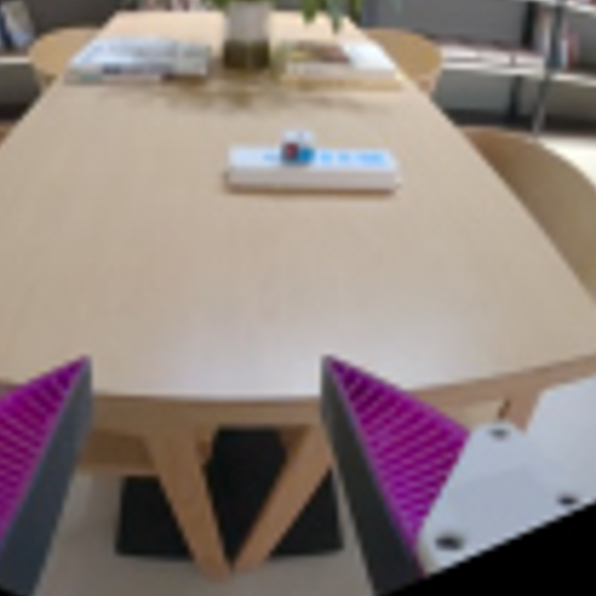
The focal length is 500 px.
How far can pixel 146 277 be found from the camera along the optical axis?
43.5cm

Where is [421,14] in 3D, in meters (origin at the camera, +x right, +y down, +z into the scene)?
(0.721, -1.440, 2.311)

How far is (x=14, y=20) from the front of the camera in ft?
6.11

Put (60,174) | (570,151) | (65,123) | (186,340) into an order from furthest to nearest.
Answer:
(570,151) → (65,123) → (60,174) → (186,340)

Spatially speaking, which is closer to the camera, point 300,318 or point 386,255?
point 300,318

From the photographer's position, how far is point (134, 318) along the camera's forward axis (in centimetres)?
39.9

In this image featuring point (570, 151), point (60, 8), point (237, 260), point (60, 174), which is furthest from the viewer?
point (570, 151)

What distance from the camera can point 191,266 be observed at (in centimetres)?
45.3

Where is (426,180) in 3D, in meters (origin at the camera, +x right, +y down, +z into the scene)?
(0.165, -0.139, 0.605)

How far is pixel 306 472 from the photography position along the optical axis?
59.5 centimetres

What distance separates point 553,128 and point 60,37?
2817 millimetres

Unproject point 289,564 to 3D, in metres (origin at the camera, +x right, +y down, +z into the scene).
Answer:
(0.012, 0.562, 0.930)

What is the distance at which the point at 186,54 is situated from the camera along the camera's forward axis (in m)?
0.84

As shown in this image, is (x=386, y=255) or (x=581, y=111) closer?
(x=386, y=255)

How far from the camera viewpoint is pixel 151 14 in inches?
47.89

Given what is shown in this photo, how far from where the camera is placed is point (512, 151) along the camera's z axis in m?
0.78

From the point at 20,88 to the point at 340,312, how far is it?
268.0cm

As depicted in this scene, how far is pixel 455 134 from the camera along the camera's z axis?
0.72 m

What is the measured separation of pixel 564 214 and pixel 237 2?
0.67 metres

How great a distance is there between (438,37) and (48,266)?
8.295 ft

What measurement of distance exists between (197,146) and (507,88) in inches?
106.23

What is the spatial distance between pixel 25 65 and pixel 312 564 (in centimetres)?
265.3

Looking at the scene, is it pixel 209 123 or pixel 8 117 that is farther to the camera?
pixel 8 117
